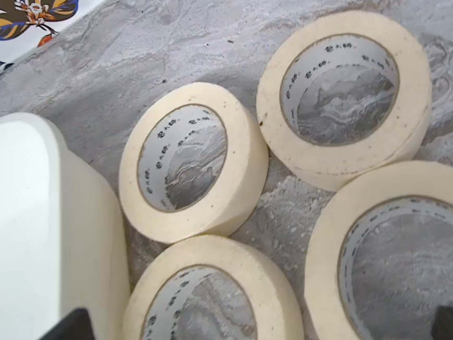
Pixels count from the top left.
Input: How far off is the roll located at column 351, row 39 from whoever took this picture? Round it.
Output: 10 in.
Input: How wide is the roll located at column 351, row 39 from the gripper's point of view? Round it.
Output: 5 in.
